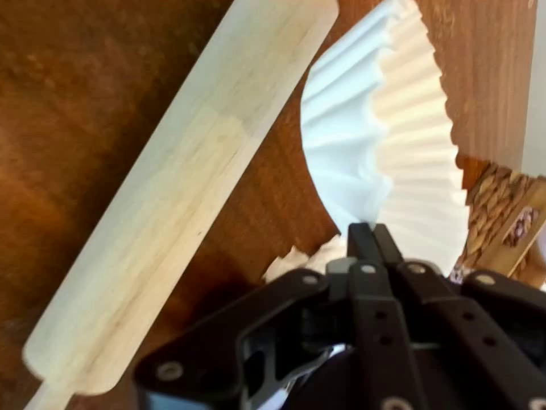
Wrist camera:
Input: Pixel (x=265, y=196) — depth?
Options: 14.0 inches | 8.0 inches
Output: 14.0 inches
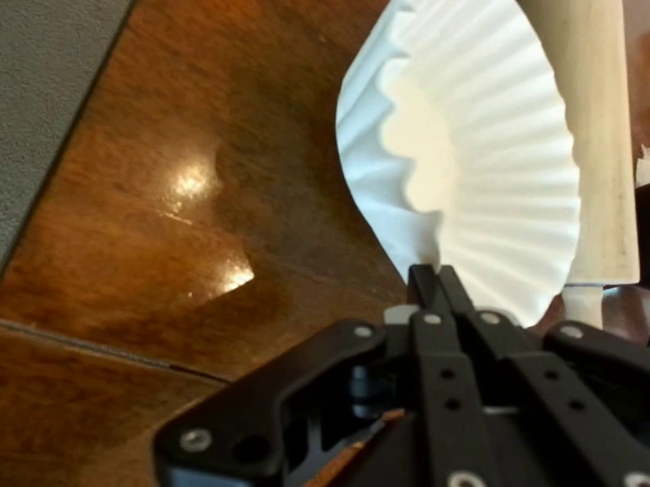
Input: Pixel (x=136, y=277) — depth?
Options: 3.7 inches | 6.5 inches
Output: 6.5 inches
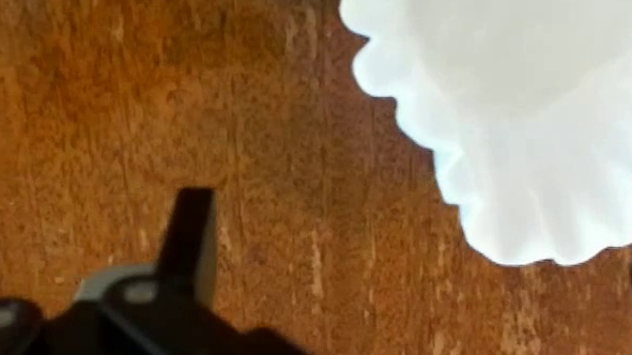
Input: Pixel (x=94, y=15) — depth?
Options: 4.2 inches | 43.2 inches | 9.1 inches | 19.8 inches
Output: 9.1 inches
